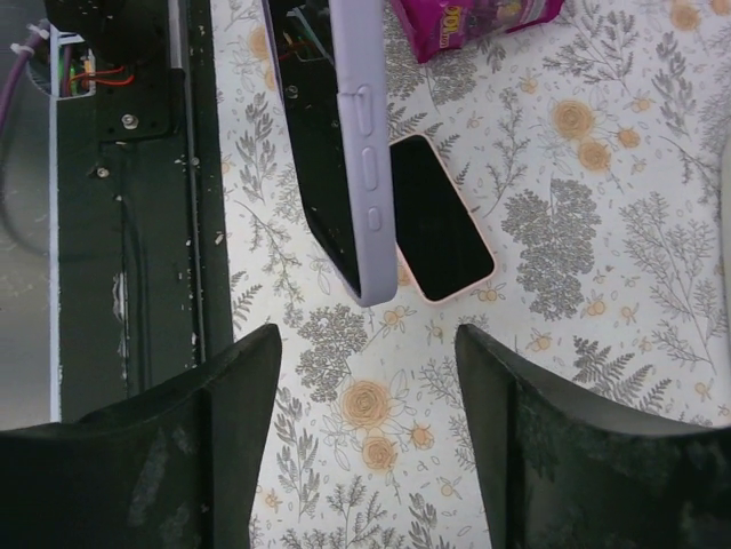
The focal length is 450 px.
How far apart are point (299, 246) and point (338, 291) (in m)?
0.054

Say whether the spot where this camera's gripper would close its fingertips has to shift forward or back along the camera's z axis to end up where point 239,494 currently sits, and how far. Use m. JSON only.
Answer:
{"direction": "back", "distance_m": 0.047}

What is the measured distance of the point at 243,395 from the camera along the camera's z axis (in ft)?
0.348

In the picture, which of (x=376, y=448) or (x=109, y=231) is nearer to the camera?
(x=376, y=448)

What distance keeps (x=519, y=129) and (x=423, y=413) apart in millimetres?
276

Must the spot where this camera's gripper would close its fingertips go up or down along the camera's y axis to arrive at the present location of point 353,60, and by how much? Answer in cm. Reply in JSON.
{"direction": "up", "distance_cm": 6.8}

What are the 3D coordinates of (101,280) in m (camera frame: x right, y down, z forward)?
(-0.242, 0.001, 0.400)

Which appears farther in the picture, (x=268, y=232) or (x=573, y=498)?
(x=268, y=232)

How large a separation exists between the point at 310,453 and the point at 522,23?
1.434ft

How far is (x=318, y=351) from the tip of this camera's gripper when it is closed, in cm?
25.0

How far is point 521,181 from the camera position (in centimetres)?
41.3

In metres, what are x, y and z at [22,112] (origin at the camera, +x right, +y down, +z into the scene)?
(-0.337, -0.162, 0.429)

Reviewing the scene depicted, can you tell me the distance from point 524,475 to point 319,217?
0.102m

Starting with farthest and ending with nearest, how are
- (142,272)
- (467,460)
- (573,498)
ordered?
(142,272), (467,460), (573,498)

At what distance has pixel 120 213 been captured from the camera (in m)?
0.410

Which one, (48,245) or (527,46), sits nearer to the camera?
(48,245)

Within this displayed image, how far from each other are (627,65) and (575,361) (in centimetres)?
29.2

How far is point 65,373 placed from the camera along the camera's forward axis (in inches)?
15.26

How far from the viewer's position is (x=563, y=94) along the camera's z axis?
1.398 feet

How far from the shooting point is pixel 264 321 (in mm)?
396

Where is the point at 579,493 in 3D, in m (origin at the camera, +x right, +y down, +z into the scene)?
(0.028, 0.029, 0.060)

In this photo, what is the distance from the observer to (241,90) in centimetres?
43.1

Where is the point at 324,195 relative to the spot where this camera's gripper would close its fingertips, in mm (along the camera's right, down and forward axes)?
(-12, -45, -11)

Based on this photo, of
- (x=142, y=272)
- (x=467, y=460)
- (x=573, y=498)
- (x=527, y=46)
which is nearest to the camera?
(x=573, y=498)

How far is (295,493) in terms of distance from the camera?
374 millimetres

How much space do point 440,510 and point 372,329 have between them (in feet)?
0.525

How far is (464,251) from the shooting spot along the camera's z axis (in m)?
0.392
